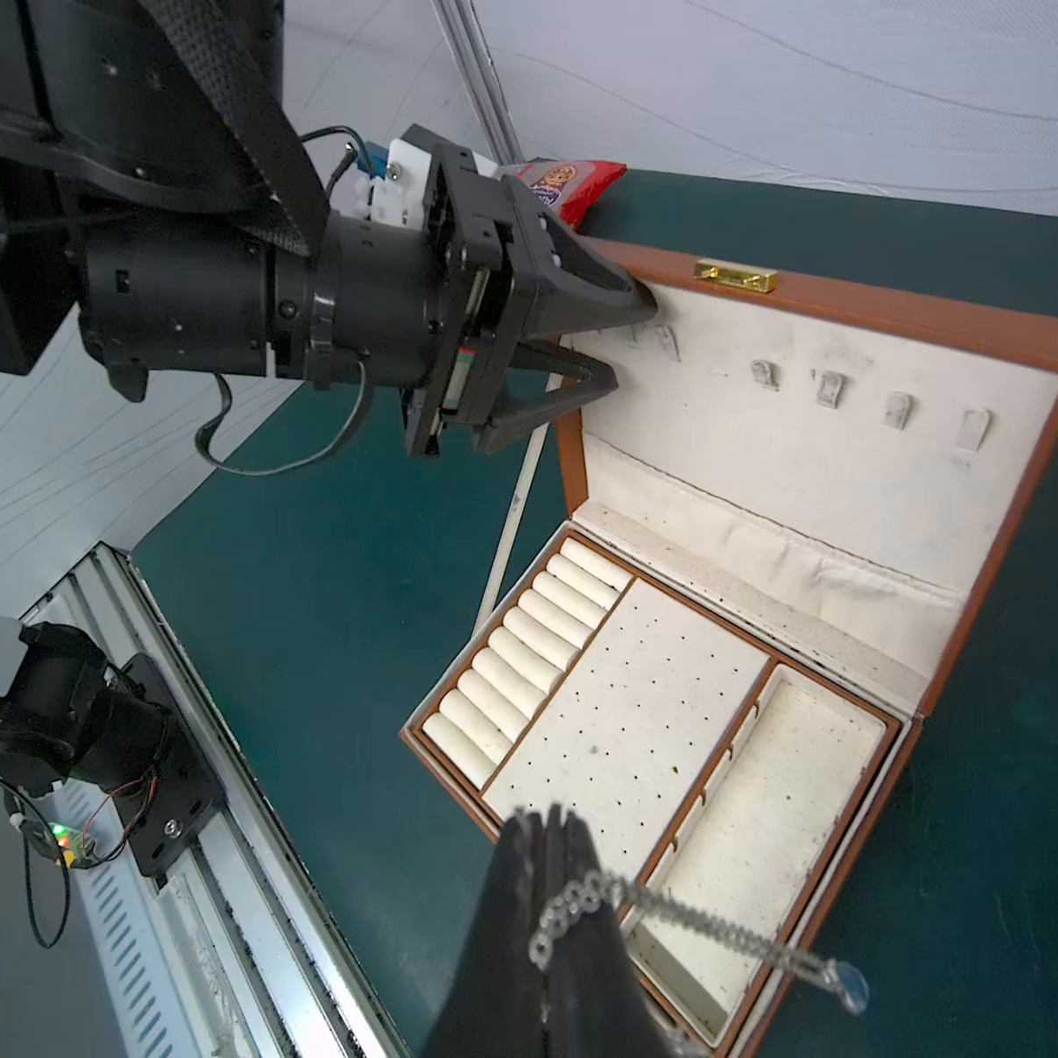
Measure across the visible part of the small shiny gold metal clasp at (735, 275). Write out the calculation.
Physical size ≈ 3.2 cm
Edges: (694, 268), (775, 283)
Apparent size = √((775 - 694)² + (283 - 268)²) = 82 px
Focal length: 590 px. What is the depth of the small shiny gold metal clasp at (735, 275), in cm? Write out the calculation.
Distance = focal length · physical size / apparent size = 590 · 3.2 / 82 = 23.0 cm
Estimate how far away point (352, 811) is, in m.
0.42
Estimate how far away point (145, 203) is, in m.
0.16
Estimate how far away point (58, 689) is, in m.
0.39
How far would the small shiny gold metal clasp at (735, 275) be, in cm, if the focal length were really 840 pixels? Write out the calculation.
Distance = focal length · physical size / apparent size = 840 · 3.2 / 82 = 32.8 cm
